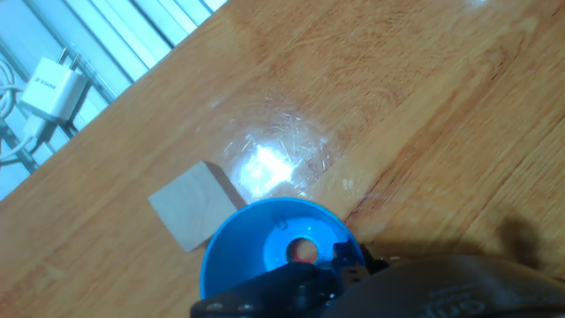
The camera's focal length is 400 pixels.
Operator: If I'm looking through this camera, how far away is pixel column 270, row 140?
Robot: 0.334 metres
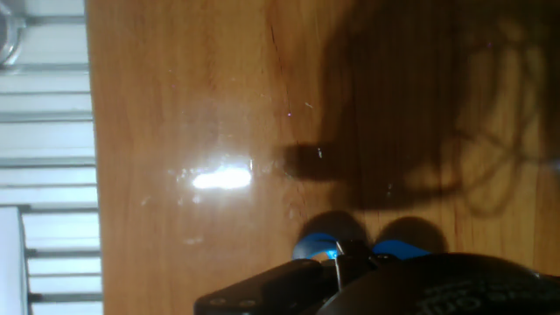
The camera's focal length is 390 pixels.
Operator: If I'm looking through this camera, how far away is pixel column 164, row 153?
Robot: 0.386 metres
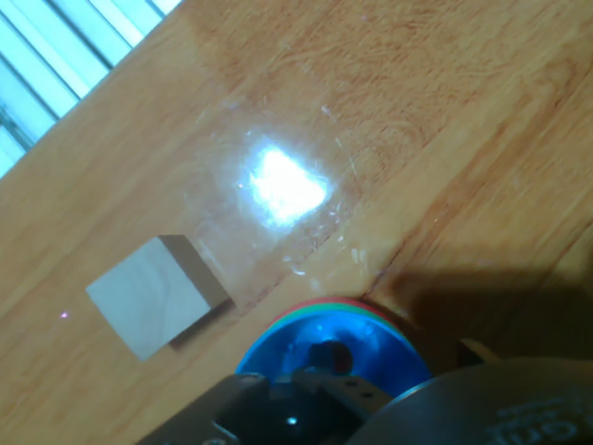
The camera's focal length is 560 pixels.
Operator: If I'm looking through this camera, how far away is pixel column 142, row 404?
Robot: 0.343 metres
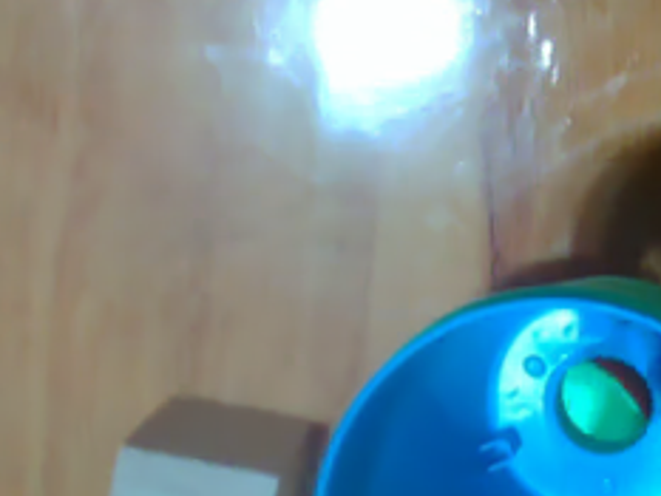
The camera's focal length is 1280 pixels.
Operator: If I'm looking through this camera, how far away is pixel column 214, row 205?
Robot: 0.440 metres
